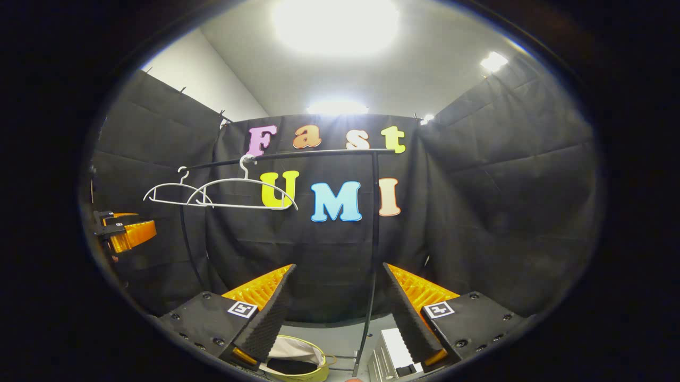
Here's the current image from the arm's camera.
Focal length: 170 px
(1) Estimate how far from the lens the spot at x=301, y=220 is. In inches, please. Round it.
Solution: About 42 in.
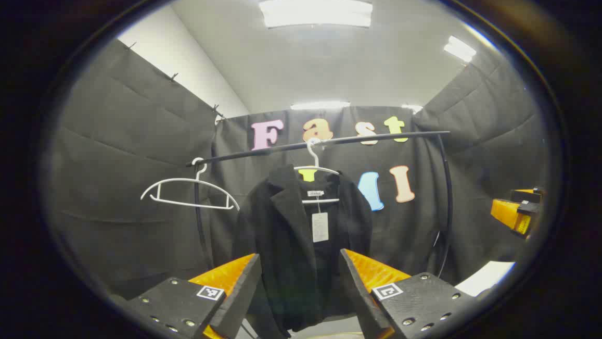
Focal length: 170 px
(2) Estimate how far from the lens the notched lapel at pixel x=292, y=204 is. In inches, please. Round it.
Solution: About 13 in.
